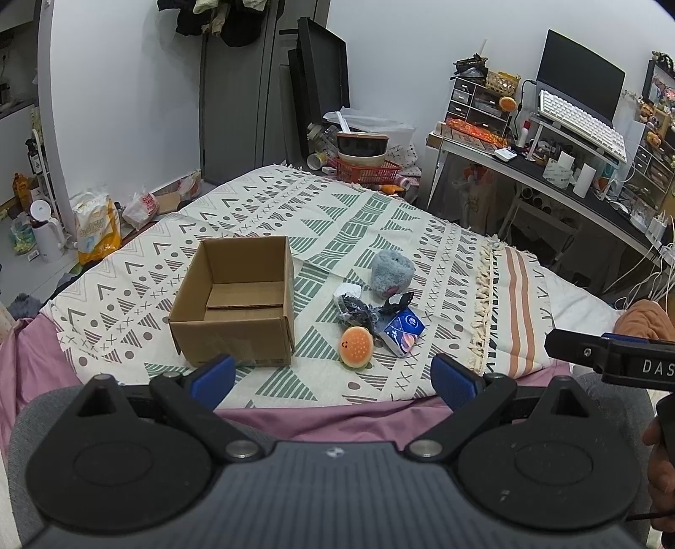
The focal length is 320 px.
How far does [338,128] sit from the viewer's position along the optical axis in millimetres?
1000

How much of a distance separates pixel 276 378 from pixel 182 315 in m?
0.157

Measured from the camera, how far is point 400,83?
1.069m

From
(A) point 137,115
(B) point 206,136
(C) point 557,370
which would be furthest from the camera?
(B) point 206,136

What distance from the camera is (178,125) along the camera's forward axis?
1.470 m

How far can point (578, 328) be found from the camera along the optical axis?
59.6cm

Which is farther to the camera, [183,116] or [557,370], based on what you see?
[183,116]

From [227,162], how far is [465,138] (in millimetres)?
1400

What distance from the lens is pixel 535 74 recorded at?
0.782m

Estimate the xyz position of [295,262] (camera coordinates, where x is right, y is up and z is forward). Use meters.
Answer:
(-0.074, 0.036, 0.601)

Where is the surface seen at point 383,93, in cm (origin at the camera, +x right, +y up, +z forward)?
(20.3, 77.8, 112.1)

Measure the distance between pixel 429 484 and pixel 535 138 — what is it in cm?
106.4

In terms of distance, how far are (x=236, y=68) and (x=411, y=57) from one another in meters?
0.920

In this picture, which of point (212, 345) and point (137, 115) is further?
point (137, 115)

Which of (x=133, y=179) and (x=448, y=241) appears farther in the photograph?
(x=133, y=179)

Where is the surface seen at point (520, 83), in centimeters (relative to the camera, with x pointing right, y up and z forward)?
(68.2, 72.4, 82.6)

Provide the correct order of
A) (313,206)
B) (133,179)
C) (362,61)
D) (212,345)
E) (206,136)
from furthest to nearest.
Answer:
1. (206,136)
2. (133,179)
3. (362,61)
4. (313,206)
5. (212,345)

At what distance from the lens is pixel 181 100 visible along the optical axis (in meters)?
1.394

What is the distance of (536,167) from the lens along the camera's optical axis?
2.529 ft

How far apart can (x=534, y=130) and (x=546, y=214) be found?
0.309 metres

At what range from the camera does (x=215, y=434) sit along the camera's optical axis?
0.063 meters

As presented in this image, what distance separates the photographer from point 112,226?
116.3 centimetres

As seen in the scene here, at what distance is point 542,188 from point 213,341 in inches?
32.86
